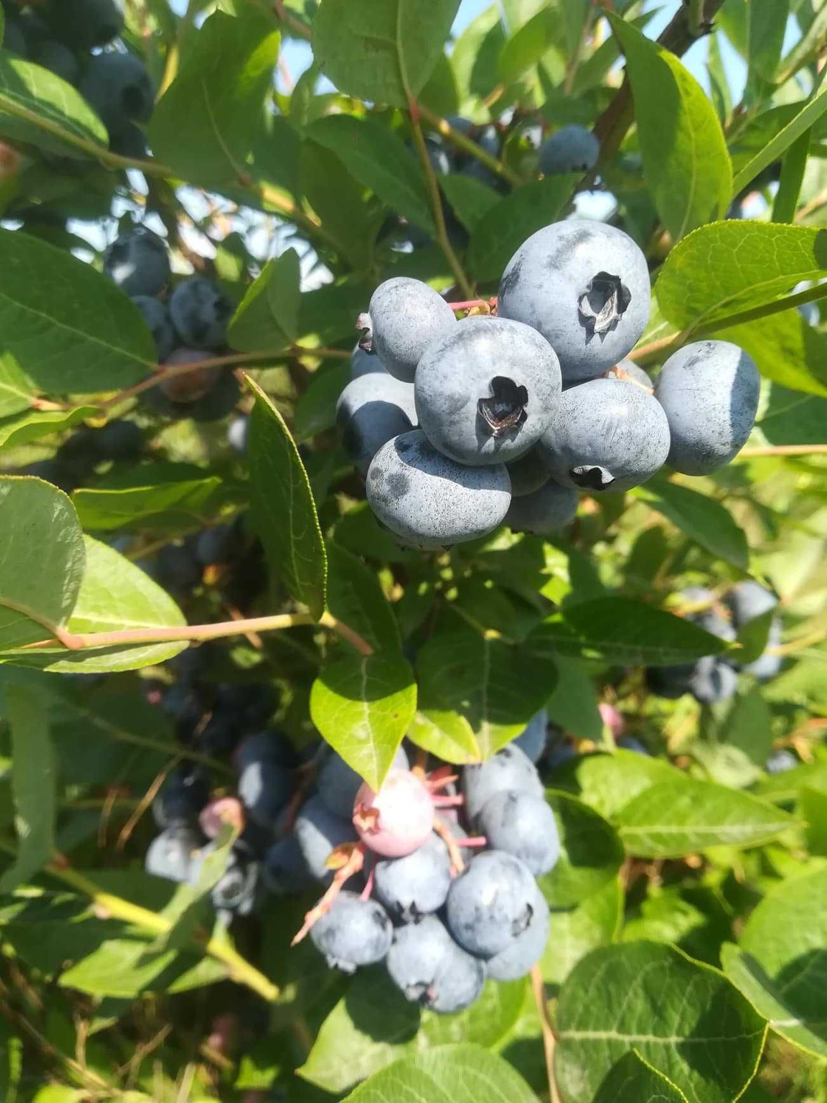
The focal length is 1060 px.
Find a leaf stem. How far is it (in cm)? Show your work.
Pixel: (199, 632)
Endpoints: (20, 649), (364, 639)
Span in pixels = sqrt((364 - 20)**2 + (649 - 639)**2) = 344 px
True span ~ 4.8 cm
Depth = focal length * true span / span in pixels = 1060 * 4.8 / 344 = 14.8 cm
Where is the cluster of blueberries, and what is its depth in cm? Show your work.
Pixel: (531, 395)
Endpoints: (343, 431), (743, 352)
Span in pixels = sqrt((743 - 343)**2 + (431 - 352)**2) = 408 px
True span ~ 4.7 cm
Depth = focal length * true span / span in pixels = 1060 * 4.7 / 408 = 12.2 cm
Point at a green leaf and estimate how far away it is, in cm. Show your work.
Pixel: (284, 505)
Endpoints: (251, 380), (313, 615)
Span in pixels = sqrt((313 - 251)**2 + (615 - 380)**2) = 243 px
True span ~ 3.4 cm
Depth = focal length * true span / span in pixels = 1060 * 3.4 / 243 = 14.8 cm
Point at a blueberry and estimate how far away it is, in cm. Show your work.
Pixel: (579, 293)
Endpoints: (538, 230), (622, 358)
Span in pixels = sqrt((622 - 538)**2 + (358 - 230)**2) = 153 px
True span ~ 1.8 cm
Depth = focal length * true span / span in pixels = 1060 * 1.8 / 153 = 12.5 cm
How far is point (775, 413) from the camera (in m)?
0.183
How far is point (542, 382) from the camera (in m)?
0.117
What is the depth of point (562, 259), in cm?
12.1
